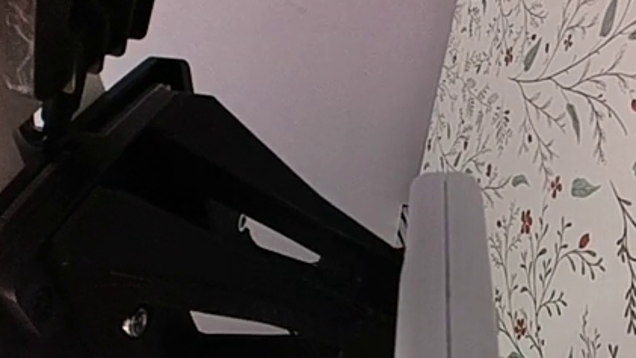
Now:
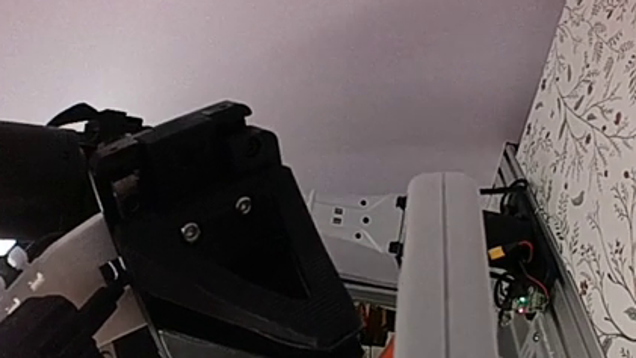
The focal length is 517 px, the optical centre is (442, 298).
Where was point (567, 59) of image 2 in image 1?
[446, 118]
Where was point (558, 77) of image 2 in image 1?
[440, 136]
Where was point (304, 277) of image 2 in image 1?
moved
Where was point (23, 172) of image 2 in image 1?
moved
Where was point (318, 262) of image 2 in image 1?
moved
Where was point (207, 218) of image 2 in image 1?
moved
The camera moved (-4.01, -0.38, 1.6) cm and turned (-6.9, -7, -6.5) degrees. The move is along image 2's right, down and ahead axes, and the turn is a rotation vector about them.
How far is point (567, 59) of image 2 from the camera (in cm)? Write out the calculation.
Same point in image 1: (446, 118)
Lens distortion: too large to triangulate
Depth ≈ 53.6 cm
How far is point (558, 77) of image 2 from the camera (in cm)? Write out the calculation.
Same point in image 1: (440, 136)
Lens distortion: too large to triangulate
Depth ≈ 55.8 cm
